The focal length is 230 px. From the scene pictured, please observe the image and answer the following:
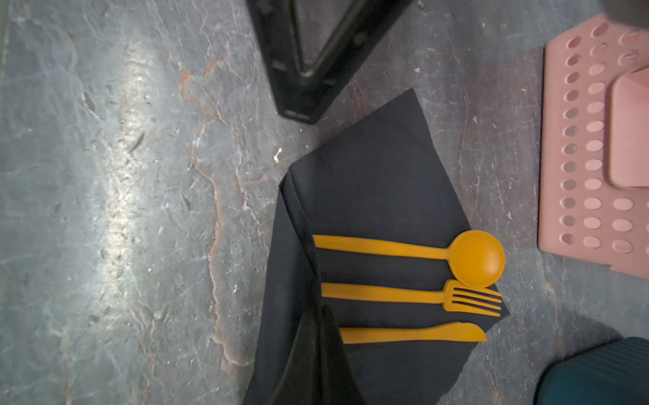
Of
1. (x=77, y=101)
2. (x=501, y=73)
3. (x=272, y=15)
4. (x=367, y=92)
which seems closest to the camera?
(x=272, y=15)

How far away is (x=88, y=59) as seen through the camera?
103 mm

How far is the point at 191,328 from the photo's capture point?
11.8 centimetres

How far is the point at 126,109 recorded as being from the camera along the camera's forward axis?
108 millimetres

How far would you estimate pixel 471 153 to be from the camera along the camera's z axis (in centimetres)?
19.0

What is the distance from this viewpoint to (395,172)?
6.28 inches

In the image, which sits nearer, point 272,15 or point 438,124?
point 272,15

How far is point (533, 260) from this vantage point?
0.723 feet

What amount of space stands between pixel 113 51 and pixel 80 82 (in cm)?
2.0

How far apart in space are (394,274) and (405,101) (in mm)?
116

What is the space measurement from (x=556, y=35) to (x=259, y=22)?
299mm

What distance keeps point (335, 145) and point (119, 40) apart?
0.118m

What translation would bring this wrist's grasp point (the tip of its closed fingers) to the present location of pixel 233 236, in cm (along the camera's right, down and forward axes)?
(-4.6, -2.9, 3.0)

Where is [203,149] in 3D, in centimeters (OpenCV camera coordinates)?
(-6.1, -2.2, 11.9)

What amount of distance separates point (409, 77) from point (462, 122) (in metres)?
0.060

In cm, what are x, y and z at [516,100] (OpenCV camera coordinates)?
(18.4, -8.2, 21.0)

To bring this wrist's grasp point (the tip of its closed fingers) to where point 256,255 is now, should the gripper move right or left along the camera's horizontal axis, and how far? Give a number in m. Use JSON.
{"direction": "left", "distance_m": 0.034}

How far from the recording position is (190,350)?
0.118 meters

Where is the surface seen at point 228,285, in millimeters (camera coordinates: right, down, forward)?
(-49, 47, 124)

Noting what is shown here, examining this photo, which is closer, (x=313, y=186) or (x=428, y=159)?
(x=313, y=186)

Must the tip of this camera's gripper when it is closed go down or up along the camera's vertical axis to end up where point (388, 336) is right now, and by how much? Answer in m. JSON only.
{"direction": "down", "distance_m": 0.040}

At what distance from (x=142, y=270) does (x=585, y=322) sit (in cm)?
42.2

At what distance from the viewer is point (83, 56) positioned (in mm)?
102

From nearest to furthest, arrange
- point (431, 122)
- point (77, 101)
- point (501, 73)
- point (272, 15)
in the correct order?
point (272, 15) < point (77, 101) < point (431, 122) < point (501, 73)

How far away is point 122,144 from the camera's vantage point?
107 mm

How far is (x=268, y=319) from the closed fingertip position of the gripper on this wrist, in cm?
4.4
